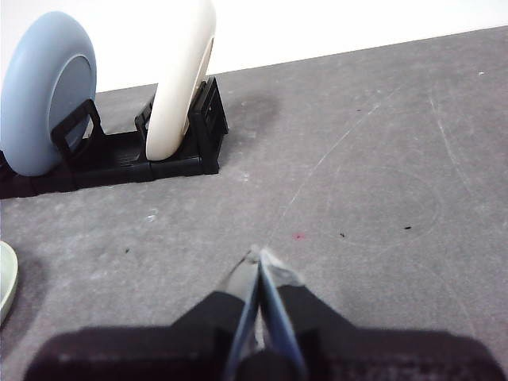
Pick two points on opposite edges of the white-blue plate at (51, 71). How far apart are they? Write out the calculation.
Actual size ≈ 17.3 cm
Edges: (7, 161), (80, 25)
Size in pixels = √((80 − 7)² + (161 − 25)²) = 154 px
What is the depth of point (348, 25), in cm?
69.3
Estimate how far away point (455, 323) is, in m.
0.221
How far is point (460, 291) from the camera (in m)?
0.238
